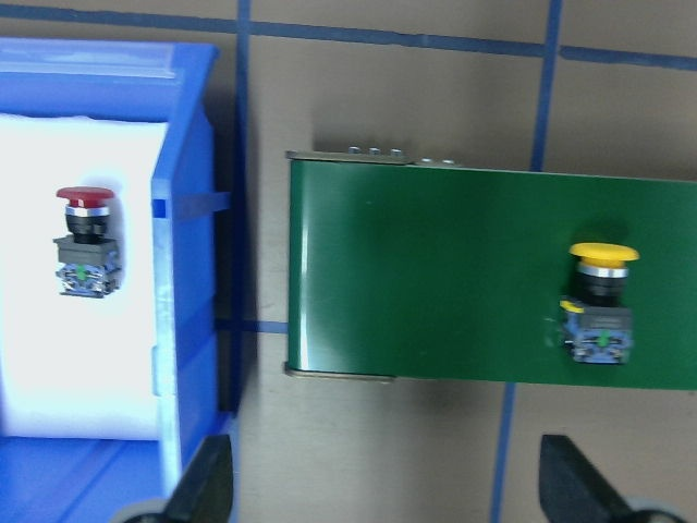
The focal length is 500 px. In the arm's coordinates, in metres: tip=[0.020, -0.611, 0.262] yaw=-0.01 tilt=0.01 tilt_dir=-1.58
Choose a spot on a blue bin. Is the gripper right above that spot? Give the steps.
Blue bin: pixel (76, 478)
Going straight down, the gripper lands at: (370, 309)
Offset right in the image ≈ -0.219 m
Offset up in the image ≈ -0.120 m
Image right, in the arm's axes = (cos(yaw), sin(yaw)) = (cos(-0.01), sin(-0.01)) = (1.000, -0.010)
Image up, in the arm's axes = (-sin(yaw), cos(yaw)) = (0.010, 1.000)
Move = offset right × image right + offset up × image up = -0.219 × (1.000, -0.010) + (-0.120) × (0.010, 1.000) = (-0.220, -0.118) m
Goal = tip + move = (0.020, -0.611) + (-0.220, -0.118) = (-0.200, -0.729) m
Length of the move = √((-0.220)² + (-0.118)²) = 0.250 m
Lined up (within 0.02 m)? 0.250 ≥ 0.02, so no
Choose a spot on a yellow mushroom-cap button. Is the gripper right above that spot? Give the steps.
Yellow mushroom-cap button: pixel (596, 255)
Going straight down, the gripper lands at: (370, 309)
Offset right in the image ≈ 0.152 m
Offset up in the image ≈ 0.037 m
Image right, in the arm's axes = (cos(yaw), sin(yaw)) = (cos(-0.01), sin(-0.01)) = (1.000, -0.010)
Image up, in the arm's axes = (-sin(yaw), cos(yaw)) = (0.010, 1.000)
Move = offset right × image right + offset up × image up = 0.152 × (1.000, -0.010) + 0.037 × (0.010, 1.000) = (0.152, 0.035) m
Goal = tip + move = (0.020, -0.611) + (0.152, 0.035) = (0.172, -0.576) m
Length of the move = √(0.152² + 0.035²) = 0.156 m
Lined up (within 0.02 m)? 0.156 ≥ 0.02, so no
